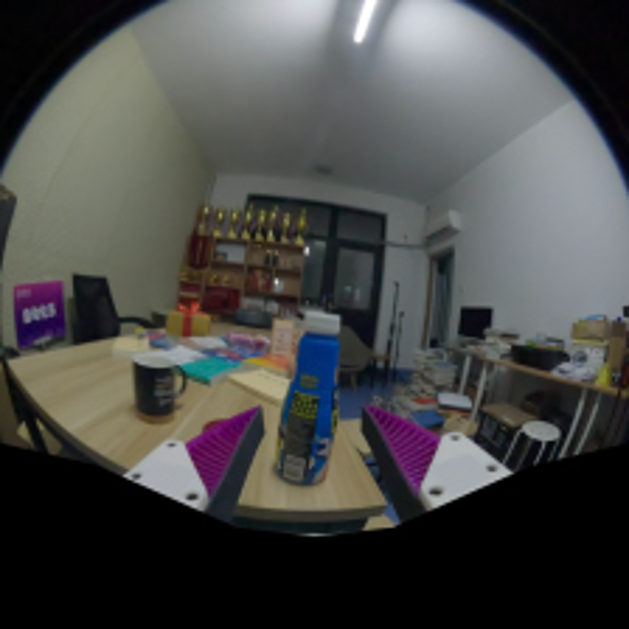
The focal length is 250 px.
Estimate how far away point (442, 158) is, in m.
2.542
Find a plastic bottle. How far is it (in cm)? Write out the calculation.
Position in the image: (310, 419)
Endpoints: (287, 394), (334, 402)
Span in the image = √((334 - 287)² + (402 - 394)²) = 48 px
Real span ≈ 4.3 cm
Depth = focal length · real span / span in the image = 250 · 4.3 / 48 = 22.4 cm
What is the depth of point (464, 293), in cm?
285.1
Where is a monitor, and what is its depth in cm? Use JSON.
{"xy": [473, 321], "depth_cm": 242.3}
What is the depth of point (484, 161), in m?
2.166
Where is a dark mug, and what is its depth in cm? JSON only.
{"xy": [153, 377], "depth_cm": 29.3}
